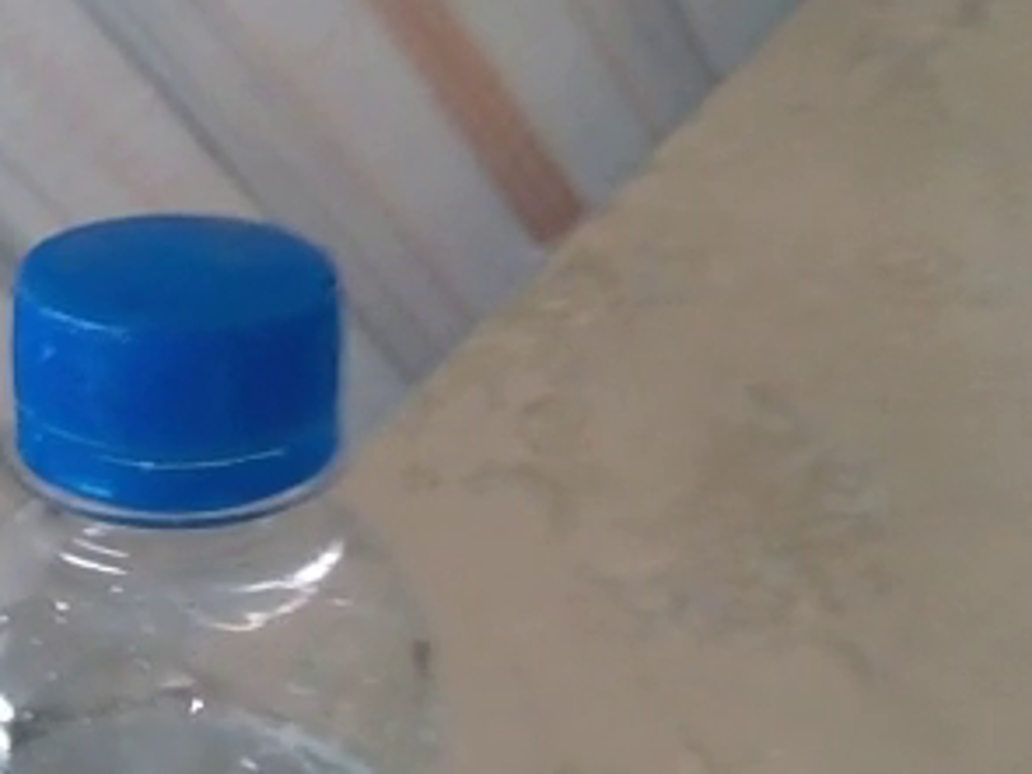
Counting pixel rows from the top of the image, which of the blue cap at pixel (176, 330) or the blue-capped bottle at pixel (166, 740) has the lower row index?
the blue cap
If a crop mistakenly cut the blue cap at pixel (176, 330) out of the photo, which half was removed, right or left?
left
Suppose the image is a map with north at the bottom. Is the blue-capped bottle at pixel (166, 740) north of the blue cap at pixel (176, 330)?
yes
